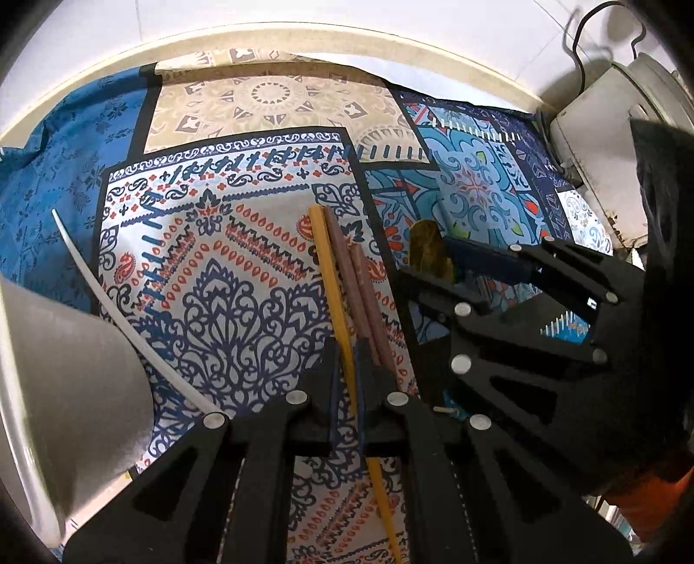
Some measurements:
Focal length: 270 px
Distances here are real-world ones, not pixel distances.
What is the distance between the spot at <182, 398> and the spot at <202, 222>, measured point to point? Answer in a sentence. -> distance from the spot at <182, 398> to the spot at <202, 222> is roughly 3.6 inches
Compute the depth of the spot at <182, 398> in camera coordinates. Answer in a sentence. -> The photo places the spot at <182, 398> at a depth of 4.0 inches.
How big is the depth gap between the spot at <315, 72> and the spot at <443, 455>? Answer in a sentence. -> In this image, the spot at <315, 72> is behind the spot at <443, 455> by roughly 5.2 inches.
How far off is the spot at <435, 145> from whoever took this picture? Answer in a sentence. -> The depth of the spot at <435, 145> is 7.6 inches.
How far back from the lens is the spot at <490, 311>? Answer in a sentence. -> The depth of the spot at <490, 311> is 4.1 inches.
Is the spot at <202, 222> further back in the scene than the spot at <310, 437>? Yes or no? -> Yes
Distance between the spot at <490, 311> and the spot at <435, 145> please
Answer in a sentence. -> Taking depth into account, the spot at <490, 311> and the spot at <435, 145> are 6.1 inches apart.
